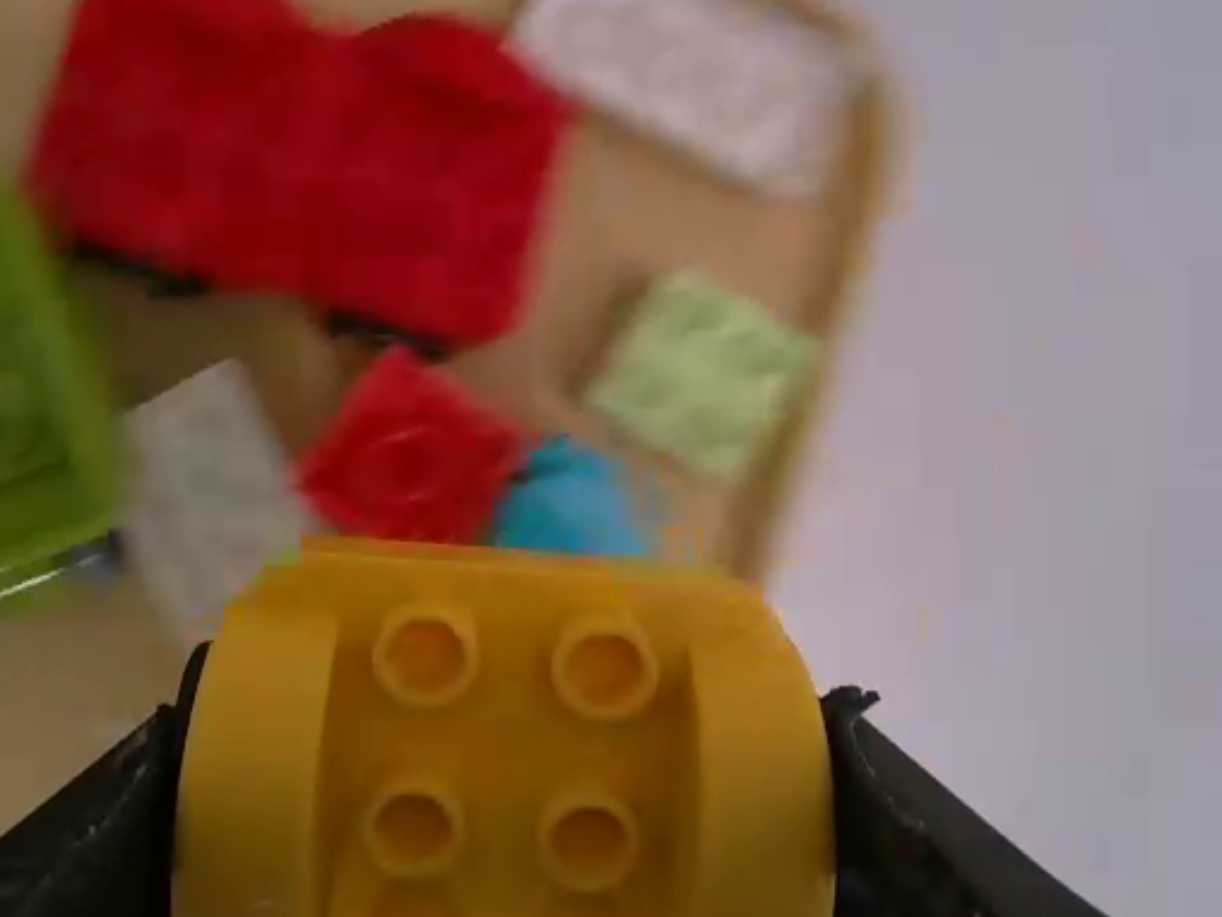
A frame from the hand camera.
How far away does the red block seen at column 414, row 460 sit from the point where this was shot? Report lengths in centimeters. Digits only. 16.5
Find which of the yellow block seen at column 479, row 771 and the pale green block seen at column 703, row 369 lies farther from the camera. pale green block
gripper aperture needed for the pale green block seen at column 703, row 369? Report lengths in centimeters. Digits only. 3.4
